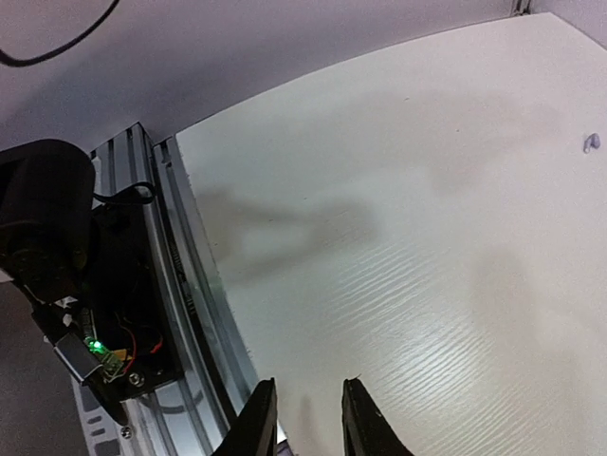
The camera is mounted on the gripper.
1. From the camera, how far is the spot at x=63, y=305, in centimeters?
24.7 centimeters
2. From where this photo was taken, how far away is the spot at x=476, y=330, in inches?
7.6 inches
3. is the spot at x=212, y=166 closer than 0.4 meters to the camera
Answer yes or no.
yes
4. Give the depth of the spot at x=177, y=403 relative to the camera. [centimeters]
20.0 centimeters
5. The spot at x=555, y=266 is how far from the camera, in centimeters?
20.1 centimeters
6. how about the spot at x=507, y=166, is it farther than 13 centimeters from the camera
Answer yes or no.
yes
